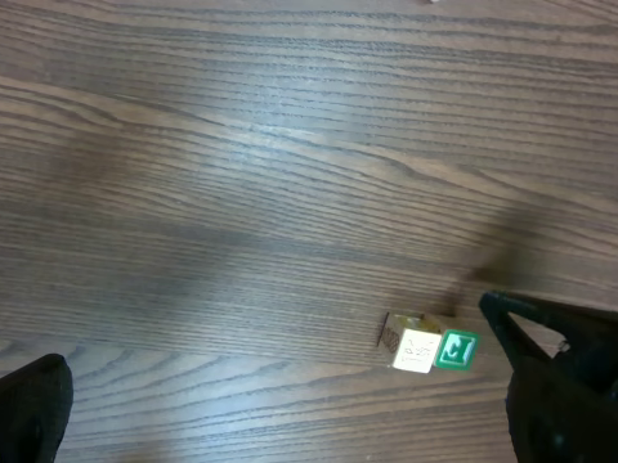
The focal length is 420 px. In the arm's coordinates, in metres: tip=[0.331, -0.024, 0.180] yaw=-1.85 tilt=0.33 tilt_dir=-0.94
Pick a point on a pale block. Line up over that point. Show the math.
Pale block: at (417, 350)
Where the gripper would land: (224, 227)
Gap right in the picture: about 0.132 m
Gap up in the picture: about -0.087 m
Picture right, in the arm's axes = (cos(yaw), sin(yaw)) = (cos(-1.85), sin(-1.85)) = (-0.276, -0.961)
Picture up, in the arm's axes = (-sin(yaw), cos(yaw)) = (0.961, -0.276)
Move = gap right * picture right + gap up * picture up = 0.132 * (-0.276, -0.961) + (-0.087) * (0.961, -0.276) = (-0.120, -0.103) m
New position = tip + move = (0.331, -0.024) + (-0.120, -0.103) = (0.211, -0.127) m
Distance to move = sqrt((-0.120)^2 + (-0.103)^2) = 0.158 m
Lined up already (within 0.02 m)? 0.158 >= 0.02, so no
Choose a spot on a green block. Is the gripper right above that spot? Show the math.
Green block: at (458, 350)
Where the gripper would land: (224, 227)
Gap right in the picture: about 0.165 m
Gap up in the picture: about -0.090 m
Picture right, in the arm's axes = (cos(yaw), sin(yaw)) = (cos(-1.85), sin(-1.85)) = (-0.276, -0.961)
Picture up, in the arm's axes = (-sin(yaw), cos(yaw)) = (0.961, -0.276)
Move = gap right * picture right + gap up * picture up = 0.165 * (-0.276, -0.961) + (-0.090) * (0.961, -0.276) = (-0.132, -0.134) m
New position = tip + move = (0.331, -0.024) + (-0.132, -0.134) = (0.199, -0.158) m
Distance to move = sqrt((-0.132)^2 + (-0.134)^2) = 0.188 m
Lined up (within 0.02 m)? 0.188 >= 0.02, so no
